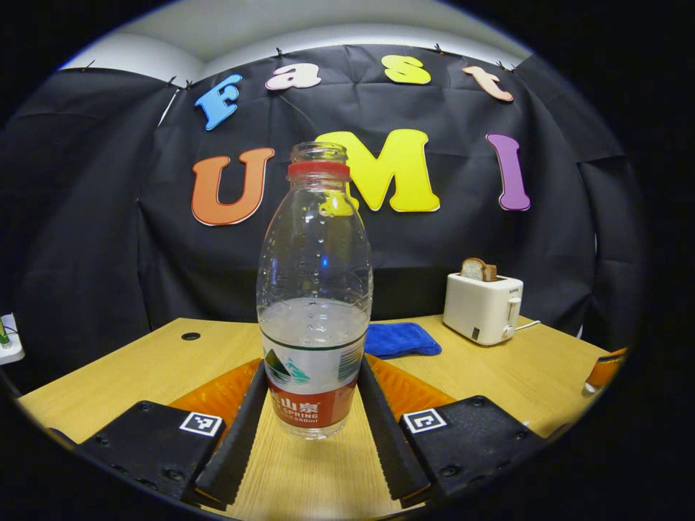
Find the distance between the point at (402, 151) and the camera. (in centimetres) 56.4 centimetres.
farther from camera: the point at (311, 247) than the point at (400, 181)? No.
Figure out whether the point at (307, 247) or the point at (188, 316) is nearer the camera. The point at (307, 247).
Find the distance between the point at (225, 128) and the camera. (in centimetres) 59.7 centimetres.
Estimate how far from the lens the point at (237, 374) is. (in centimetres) 10.5 centimetres.
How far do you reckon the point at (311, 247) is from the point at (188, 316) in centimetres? 73.0 centimetres.
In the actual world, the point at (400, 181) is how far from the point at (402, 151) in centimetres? 10.7 centimetres.
